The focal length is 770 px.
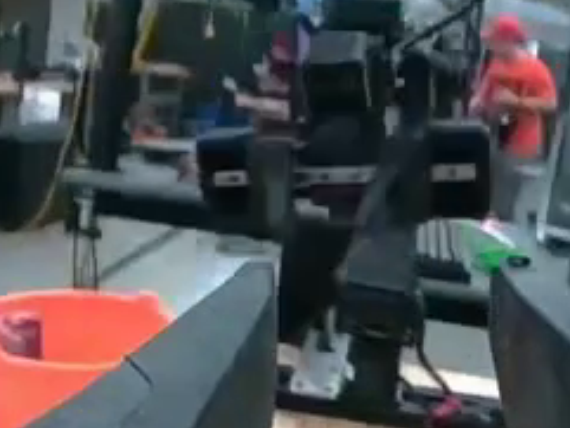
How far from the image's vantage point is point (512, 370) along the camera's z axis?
0.313 ft

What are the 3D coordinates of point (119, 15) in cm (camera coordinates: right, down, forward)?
(-25.1, -30.3, 115.8)

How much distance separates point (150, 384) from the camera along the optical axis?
0.072 meters

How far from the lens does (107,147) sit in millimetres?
1212

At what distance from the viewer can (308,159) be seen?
49.5cm

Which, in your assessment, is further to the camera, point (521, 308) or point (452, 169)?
point (452, 169)

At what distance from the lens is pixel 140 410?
6.7 centimetres

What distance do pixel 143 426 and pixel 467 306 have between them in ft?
3.455

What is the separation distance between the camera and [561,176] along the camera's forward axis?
351.3 centimetres

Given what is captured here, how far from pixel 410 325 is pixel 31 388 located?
39.1 centimetres

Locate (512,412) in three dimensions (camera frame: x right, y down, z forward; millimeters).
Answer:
(29, 25, 97)

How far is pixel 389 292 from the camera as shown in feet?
2.465

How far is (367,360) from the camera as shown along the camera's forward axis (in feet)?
2.654

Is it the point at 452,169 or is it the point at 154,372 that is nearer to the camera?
the point at 154,372

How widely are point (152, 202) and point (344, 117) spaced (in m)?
0.707

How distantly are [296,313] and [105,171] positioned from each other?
1.234ft

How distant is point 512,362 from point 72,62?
17.297 ft

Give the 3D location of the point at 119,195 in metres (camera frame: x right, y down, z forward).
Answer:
(-0.248, -0.030, 1.166)

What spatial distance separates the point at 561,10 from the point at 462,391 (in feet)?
14.182

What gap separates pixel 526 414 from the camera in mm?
92
